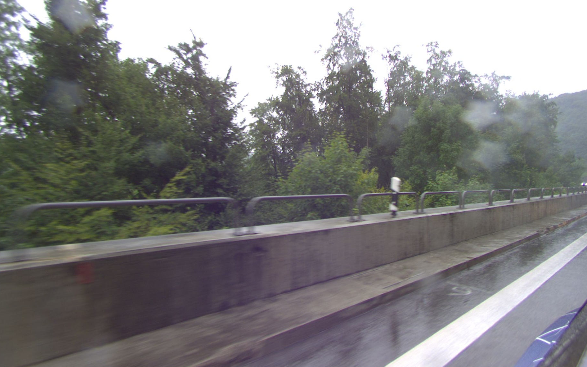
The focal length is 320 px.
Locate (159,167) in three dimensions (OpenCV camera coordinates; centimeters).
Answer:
(-648, -73, 1532)

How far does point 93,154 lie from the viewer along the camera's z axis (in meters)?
11.1

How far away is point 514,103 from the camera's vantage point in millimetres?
62257

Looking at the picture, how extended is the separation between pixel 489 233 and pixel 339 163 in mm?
6184

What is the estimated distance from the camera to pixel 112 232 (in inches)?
395

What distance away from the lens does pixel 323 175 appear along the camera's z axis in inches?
527

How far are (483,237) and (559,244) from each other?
1.63 meters

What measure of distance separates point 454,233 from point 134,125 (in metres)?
14.0

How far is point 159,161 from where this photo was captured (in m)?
14.2

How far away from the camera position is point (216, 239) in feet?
53.6

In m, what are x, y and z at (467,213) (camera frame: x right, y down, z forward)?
(3.96, 0.66, 7.33)

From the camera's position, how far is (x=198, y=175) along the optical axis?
15.6 metres

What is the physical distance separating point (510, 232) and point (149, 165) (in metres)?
14.0

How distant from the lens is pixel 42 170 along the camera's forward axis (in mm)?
11315

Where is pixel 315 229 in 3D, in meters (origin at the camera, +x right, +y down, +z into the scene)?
(1.12, 2.31, 16.74)

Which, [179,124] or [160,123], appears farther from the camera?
[179,124]

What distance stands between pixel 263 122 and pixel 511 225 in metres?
24.7

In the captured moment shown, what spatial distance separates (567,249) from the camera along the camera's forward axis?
7.04 metres

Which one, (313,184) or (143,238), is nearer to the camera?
(143,238)

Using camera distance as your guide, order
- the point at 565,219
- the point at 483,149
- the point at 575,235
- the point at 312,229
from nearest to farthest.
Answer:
the point at 575,235 → the point at 565,219 → the point at 312,229 → the point at 483,149

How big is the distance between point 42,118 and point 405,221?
52.3ft

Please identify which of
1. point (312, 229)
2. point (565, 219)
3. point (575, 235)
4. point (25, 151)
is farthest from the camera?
point (312, 229)

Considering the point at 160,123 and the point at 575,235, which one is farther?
the point at 160,123
